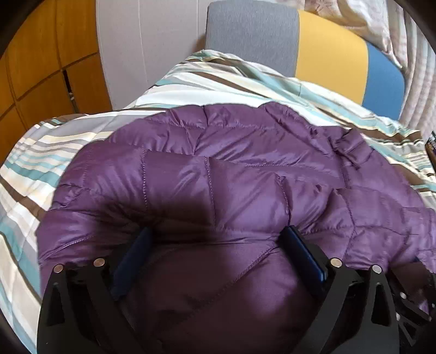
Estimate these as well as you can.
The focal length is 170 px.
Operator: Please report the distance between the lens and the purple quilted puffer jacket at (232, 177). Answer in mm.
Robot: Looks like 116 millimeters.
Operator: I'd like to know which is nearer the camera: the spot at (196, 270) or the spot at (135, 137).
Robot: The spot at (196, 270) is nearer the lens.
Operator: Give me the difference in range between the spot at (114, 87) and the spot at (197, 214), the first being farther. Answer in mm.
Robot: Around 940 millimeters deeper.
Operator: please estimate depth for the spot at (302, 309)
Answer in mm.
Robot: Somewhere near 63 millimeters.
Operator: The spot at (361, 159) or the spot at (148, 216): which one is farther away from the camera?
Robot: The spot at (361, 159) is further.
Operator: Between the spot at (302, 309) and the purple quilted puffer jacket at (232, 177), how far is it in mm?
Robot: Just about 97 millimeters.
